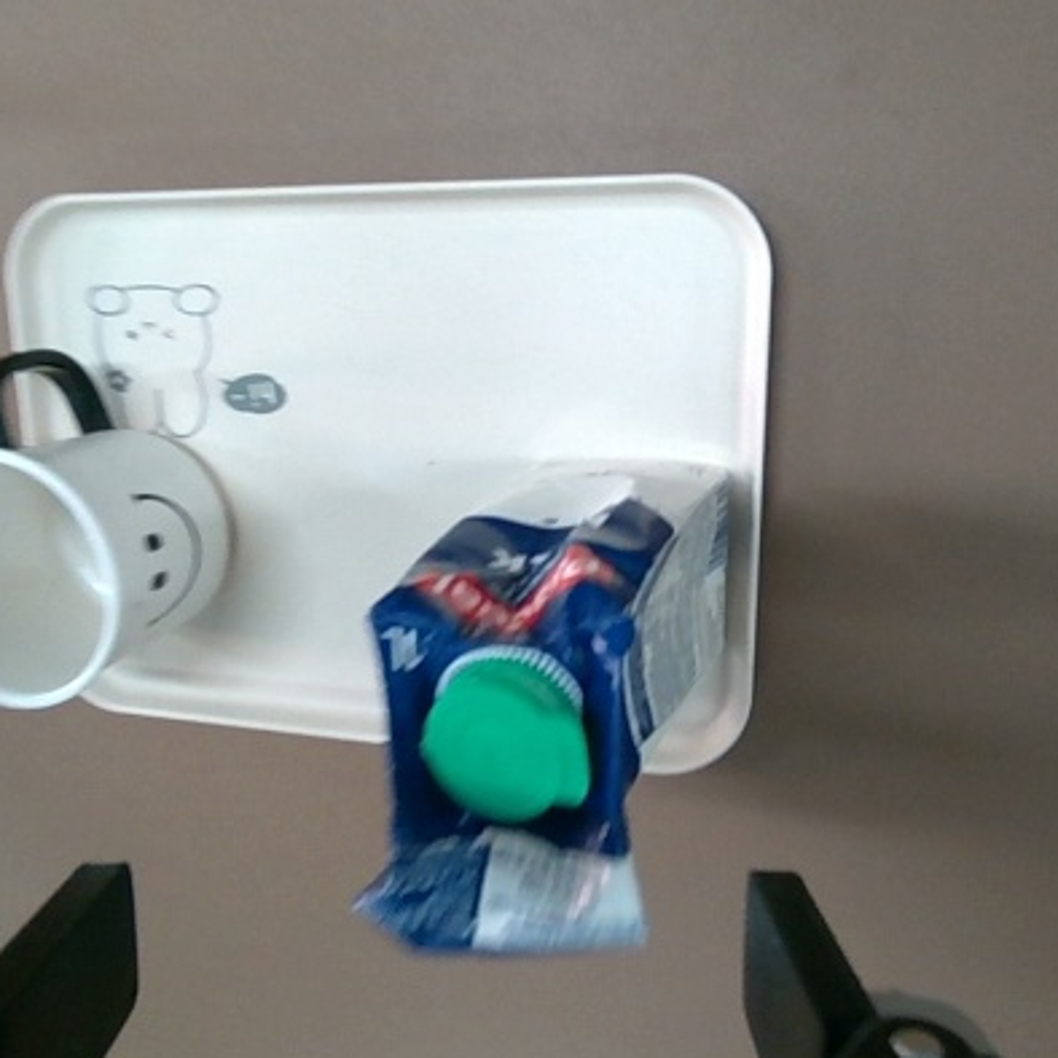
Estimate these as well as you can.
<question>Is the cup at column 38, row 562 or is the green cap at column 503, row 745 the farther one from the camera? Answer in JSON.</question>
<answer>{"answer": "cup"}</answer>
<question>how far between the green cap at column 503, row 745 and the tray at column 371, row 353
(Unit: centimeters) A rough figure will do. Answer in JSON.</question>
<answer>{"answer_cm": 23}</answer>
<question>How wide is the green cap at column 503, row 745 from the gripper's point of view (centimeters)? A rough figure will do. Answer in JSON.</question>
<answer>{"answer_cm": 3}</answer>
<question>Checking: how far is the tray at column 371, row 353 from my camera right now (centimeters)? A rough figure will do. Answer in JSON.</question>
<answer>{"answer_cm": 40}</answer>
